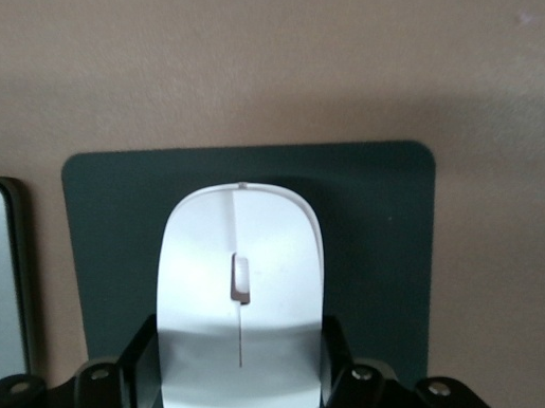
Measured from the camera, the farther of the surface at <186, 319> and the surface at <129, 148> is the surface at <129, 148>.
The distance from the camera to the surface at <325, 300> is 18.6 centimeters.
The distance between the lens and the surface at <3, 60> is 17.1 centimeters.
